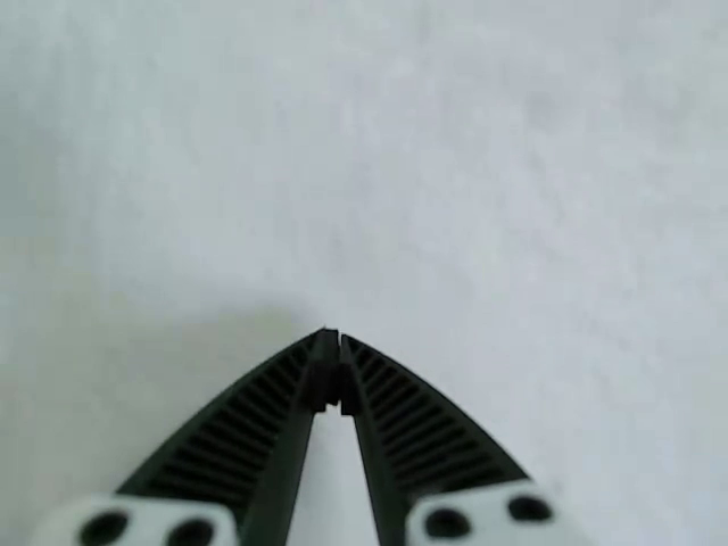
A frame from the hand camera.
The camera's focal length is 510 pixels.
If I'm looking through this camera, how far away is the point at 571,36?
15.4 centimetres

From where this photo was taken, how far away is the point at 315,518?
13.4 centimetres

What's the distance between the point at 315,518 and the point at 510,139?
11.7 centimetres

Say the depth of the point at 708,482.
13.4 centimetres

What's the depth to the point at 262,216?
14.7 centimetres

